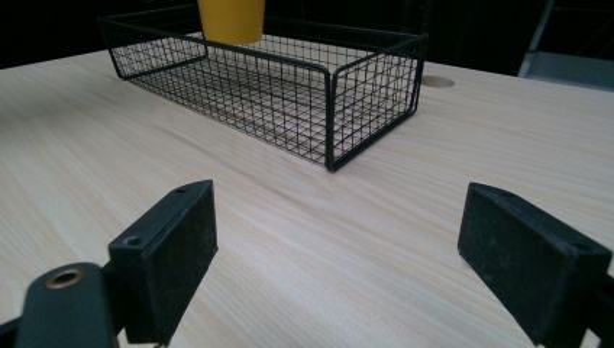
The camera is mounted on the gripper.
**Question:** Could you estimate how far the basket @ <290, 87> is from the camera in cm?
**Answer:** 38.9 centimeters.

**Question:** Find the real distance, not the image one, between the spot at <374, 187> and the basket @ <290, 87>. Measure in cm.
**Answer:** 21.3 centimeters.

**Question:** Distance of the spot at <115, 151> from camera < 15 centimeters?
**Answer:** No.

**Question:** Is the spot at <374, 187> at less than 30 centimeters from the camera?
**Answer:** Yes.

**Question:** Can you tell me whether the spot at <248, 324> or the spot at <272, 190> is closer to the camera?
**Answer:** The spot at <248, 324>.

**Question:** Nearer to camera: the spot at <77, 212>, or the spot at <202, 322>?
**Answer:** The spot at <202, 322>.

**Question:** Checking: how far is the spot at <516, 171> from my camera right now in cm?
**Answer:** 23.7 centimeters.

